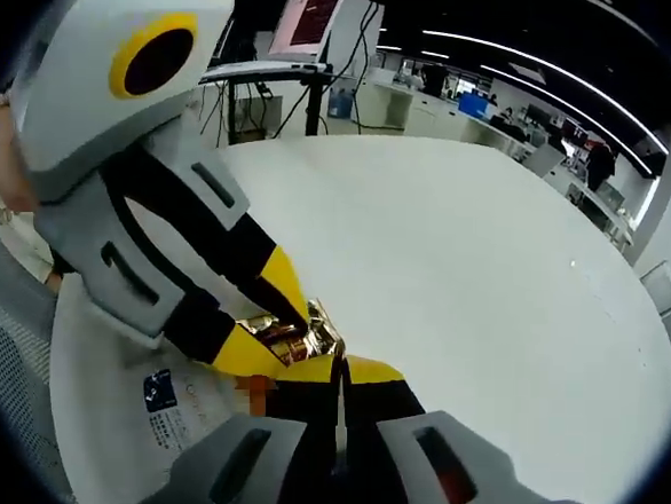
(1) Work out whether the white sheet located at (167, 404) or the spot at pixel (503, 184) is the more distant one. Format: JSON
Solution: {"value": "spot at pixel (503, 184)"}
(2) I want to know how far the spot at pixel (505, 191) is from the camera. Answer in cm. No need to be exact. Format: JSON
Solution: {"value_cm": 38}
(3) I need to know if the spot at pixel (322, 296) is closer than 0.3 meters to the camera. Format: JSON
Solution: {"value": true}
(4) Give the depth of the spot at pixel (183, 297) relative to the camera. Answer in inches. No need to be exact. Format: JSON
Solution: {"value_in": 3}
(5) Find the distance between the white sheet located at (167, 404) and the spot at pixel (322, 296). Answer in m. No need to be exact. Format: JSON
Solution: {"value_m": 0.12}
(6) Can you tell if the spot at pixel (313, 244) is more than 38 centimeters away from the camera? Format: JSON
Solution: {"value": false}
